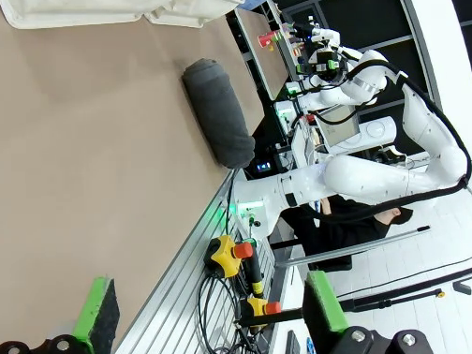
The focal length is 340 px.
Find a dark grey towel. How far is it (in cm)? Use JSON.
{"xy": [217, 109], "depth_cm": 58.6}
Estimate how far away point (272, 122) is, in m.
1.964
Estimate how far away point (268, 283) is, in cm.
113.7
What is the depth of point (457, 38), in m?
3.041
